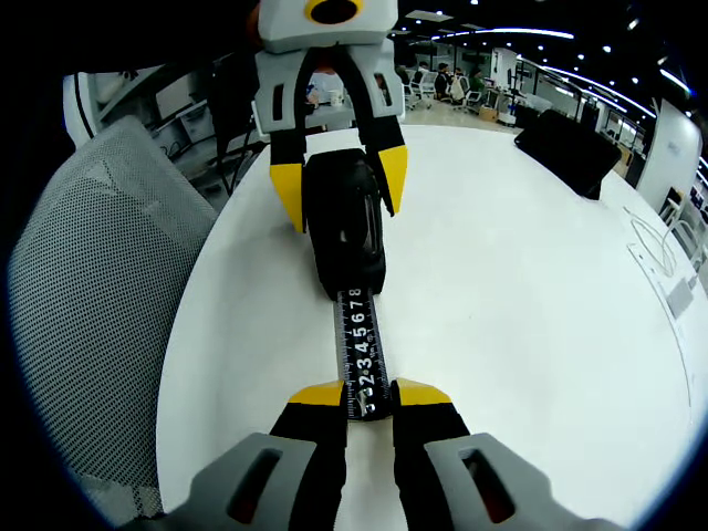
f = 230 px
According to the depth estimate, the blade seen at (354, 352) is 128 mm from the camera.
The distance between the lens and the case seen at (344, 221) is 126 mm.
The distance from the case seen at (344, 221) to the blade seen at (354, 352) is 73 mm.
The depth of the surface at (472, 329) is 143 mm.
